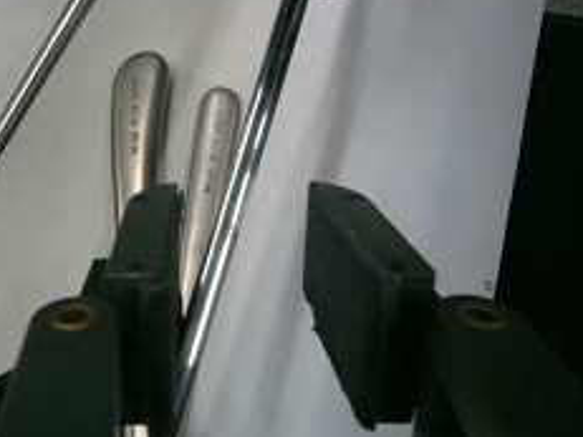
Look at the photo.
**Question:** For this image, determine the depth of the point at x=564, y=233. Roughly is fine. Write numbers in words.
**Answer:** two hundred fifty-nine millimetres

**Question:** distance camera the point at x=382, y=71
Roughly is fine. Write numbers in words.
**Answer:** one hundred eighty-nine millimetres

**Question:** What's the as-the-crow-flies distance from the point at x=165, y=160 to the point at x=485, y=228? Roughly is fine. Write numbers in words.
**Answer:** one hundred millimetres

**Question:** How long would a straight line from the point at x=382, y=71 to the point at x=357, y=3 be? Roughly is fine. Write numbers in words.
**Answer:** twenty-nine millimetres

